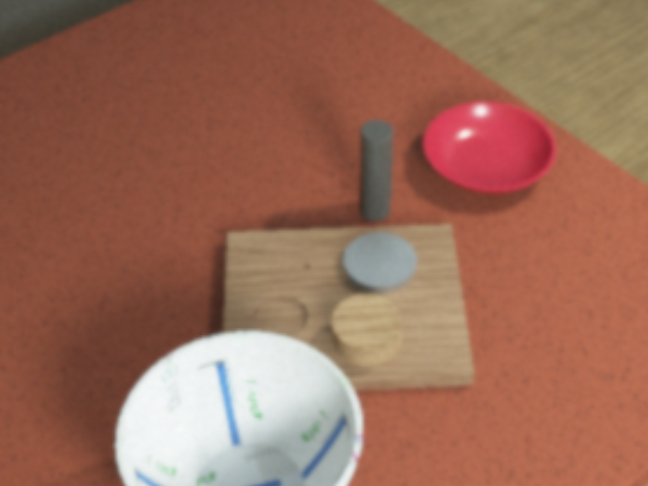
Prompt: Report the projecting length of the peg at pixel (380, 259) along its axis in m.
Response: 0.007

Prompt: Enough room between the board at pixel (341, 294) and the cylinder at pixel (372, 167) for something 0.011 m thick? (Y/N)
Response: Y

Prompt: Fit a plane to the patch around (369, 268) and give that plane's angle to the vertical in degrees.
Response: 89

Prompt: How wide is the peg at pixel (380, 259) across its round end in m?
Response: 0.053

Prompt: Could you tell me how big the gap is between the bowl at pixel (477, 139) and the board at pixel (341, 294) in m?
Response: 0.034

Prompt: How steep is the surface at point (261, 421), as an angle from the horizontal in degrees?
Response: 59

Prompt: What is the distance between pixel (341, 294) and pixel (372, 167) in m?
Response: 0.097

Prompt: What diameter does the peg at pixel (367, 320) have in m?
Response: 0.047

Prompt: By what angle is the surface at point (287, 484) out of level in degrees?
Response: 0

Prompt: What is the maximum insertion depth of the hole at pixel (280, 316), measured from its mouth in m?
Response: 0.004

